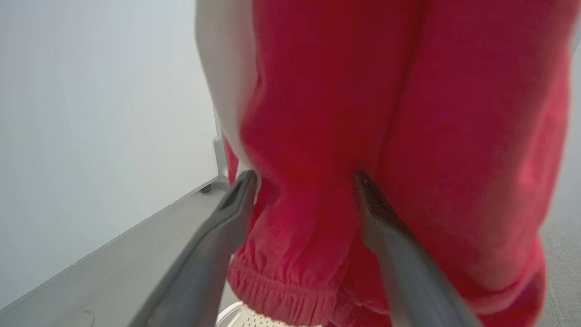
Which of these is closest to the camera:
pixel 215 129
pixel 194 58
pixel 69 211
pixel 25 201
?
pixel 25 201

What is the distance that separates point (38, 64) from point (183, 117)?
1.231 ft

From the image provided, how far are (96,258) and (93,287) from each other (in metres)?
0.111

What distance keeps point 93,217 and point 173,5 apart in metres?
0.626

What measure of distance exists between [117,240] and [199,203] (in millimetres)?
288

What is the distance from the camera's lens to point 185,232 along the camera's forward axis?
0.830 m

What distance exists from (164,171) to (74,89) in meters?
0.333

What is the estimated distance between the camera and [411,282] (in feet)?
0.207

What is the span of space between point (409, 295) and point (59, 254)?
0.829m

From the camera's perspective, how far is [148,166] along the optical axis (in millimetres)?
739

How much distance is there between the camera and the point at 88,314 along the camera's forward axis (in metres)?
0.582

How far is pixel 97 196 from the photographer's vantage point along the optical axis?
2.077 ft

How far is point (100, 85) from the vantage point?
574 mm

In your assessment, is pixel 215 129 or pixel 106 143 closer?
pixel 106 143

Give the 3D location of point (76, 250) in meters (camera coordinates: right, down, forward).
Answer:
(-0.557, 0.226, 0.620)

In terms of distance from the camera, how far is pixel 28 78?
461 millimetres

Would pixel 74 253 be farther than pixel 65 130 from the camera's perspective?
Yes

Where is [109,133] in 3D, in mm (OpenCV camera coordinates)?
(-469, -76, 621)

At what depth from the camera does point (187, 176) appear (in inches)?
34.74

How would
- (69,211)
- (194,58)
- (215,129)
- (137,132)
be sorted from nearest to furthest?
1. (69,211)
2. (137,132)
3. (194,58)
4. (215,129)

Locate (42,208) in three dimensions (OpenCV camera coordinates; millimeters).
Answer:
(-567, 103, 539)

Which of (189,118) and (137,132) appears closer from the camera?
(137,132)

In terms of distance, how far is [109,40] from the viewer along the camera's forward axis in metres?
0.563
